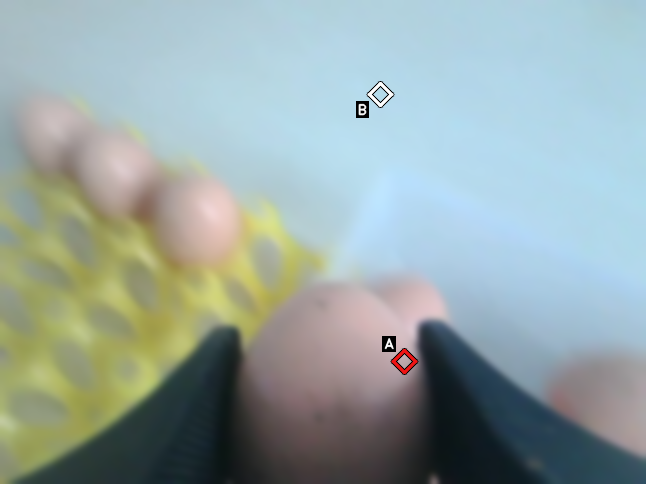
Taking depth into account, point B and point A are 27.0 cm apart.
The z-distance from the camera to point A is 9.9 cm.
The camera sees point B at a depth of 34.2 cm.
